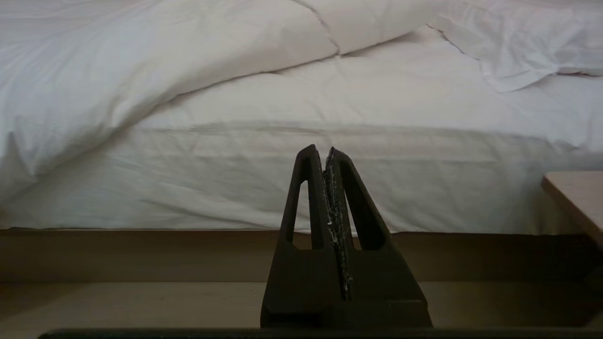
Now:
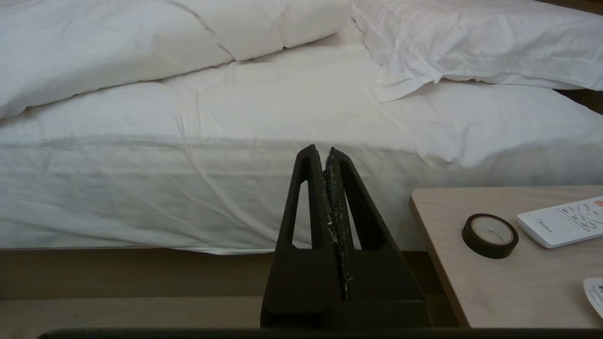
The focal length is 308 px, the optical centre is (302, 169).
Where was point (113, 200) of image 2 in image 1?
[246, 183]
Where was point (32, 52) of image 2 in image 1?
[180, 43]
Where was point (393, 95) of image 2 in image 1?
[512, 86]
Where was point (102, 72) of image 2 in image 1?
[239, 63]
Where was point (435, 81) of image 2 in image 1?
[554, 73]
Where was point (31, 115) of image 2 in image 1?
[175, 103]
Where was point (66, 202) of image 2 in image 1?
[202, 184]
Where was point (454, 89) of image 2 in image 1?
[566, 81]
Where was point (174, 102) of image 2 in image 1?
[305, 91]
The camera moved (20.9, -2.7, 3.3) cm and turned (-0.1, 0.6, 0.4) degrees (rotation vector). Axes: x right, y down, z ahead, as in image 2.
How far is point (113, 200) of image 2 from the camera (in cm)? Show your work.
Match in image 1: (246, 183)
Lens distortion: small
Corrected for the turn = (246, 183) rotated by (0.1, -0.6, -0.4) degrees = (243, 183)
Shift in x = 243 - 113 = 130 px
Pixels from centre = 243 - 302 = -59 px
Depth = (focal length · move right - pixels from centre · move ahead) / shift = (308 · 20.9 - (-59) · 3.3) / 130 = (6437.2 - (-194.7)) / 130 = 6631.9 / 130 = 51.0 cm
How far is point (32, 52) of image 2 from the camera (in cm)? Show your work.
Match in image 1: (180, 43)
Lens distortion: small
Corrected for the turn = (180, 43) rotated by (0.1, -0.6, -0.4) degrees = (175, 43)
Shift in x = 175 - 32 = 143 px
Pixels from centre = 175 - 302 = -127 px
Depth = (focal length · move right - pixels from centre · move ahead) / shift = (308 · 20.9 - (-127) · 3.3) / 143 = (6437.2 - (-419.1)) / 143 = 6856.3 / 143 = 47.9 cm
